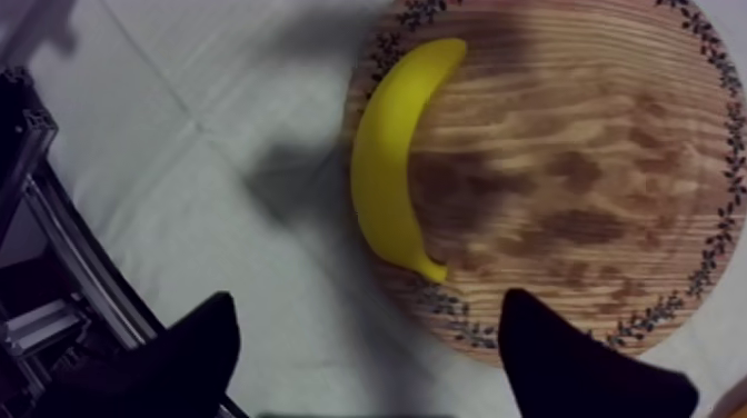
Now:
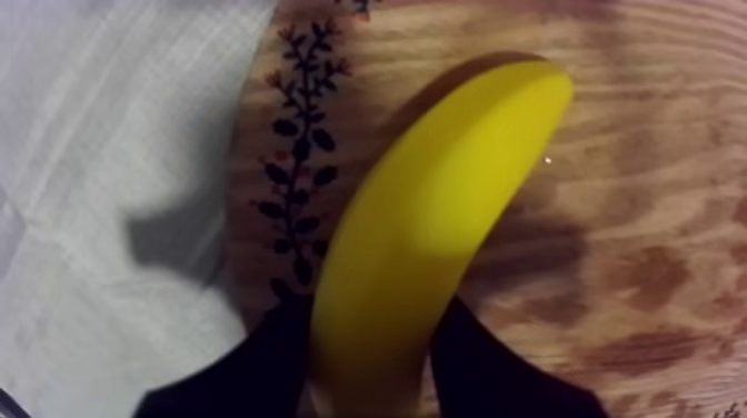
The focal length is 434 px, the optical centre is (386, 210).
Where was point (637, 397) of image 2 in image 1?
[587, 265]
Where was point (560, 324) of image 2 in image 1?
[520, 193]
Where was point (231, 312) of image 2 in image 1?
[335, 179]
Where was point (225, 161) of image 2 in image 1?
[344, 95]
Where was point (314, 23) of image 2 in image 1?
[391, 34]
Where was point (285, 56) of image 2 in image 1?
[378, 47]
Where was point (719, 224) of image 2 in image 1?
[618, 141]
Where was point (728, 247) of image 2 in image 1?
[631, 158]
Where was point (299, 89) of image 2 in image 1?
[384, 62]
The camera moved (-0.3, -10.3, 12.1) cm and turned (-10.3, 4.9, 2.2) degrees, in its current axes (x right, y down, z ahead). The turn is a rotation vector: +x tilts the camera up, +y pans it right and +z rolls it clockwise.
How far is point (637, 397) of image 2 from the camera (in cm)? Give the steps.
Match in image 1: (587, 265)
Lens distortion: too large to triangulate
Depth ≈ 16.0 cm
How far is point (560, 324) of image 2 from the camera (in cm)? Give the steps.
Match in image 1: (520, 193)
Lens distortion: too large to triangulate
Depth ≈ 14.5 cm
